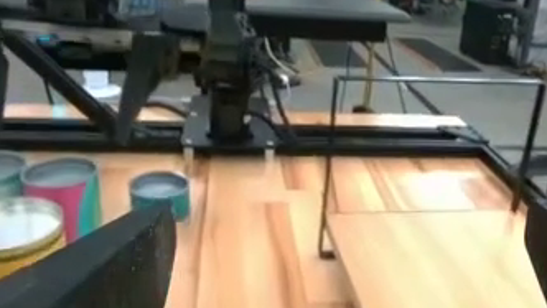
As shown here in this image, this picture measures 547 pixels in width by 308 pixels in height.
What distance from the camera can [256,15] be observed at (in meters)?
1.085

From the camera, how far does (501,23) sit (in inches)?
171.76

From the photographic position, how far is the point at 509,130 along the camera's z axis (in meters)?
3.032

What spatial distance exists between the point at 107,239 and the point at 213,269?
42.8cm

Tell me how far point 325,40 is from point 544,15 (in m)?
4.181

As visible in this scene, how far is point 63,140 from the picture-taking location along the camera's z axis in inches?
28.63

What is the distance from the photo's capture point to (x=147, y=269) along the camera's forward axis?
9.2 centimetres

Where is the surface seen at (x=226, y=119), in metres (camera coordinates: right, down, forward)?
(-0.062, -0.048, 0.728)

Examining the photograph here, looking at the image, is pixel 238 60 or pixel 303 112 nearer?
pixel 238 60

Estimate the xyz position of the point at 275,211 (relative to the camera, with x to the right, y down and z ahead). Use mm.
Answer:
(4, 64, 607)

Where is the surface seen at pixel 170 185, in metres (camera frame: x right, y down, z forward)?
(-0.110, 0.033, 0.590)

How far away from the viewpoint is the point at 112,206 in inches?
23.61

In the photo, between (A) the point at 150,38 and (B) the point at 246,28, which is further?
(B) the point at 246,28

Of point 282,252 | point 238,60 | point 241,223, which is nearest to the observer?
point 282,252

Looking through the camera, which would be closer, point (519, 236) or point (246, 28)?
point (519, 236)

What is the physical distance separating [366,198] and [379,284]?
0.229m

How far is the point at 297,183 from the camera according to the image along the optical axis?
0.669 metres

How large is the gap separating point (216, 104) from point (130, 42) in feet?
1.158

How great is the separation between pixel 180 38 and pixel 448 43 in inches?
194.60

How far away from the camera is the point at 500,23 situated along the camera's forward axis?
4.370 meters

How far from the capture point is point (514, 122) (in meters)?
3.153

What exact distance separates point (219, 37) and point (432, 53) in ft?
14.336

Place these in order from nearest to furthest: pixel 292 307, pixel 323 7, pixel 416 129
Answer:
1. pixel 292 307
2. pixel 416 129
3. pixel 323 7
